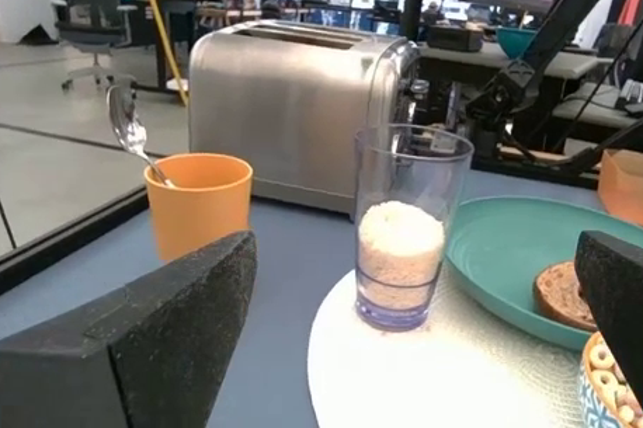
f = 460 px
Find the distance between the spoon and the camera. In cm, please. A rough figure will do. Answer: 34cm
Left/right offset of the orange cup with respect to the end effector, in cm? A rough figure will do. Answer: left by 14cm
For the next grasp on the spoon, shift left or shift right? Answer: left
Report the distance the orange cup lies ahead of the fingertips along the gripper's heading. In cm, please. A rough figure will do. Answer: 21cm
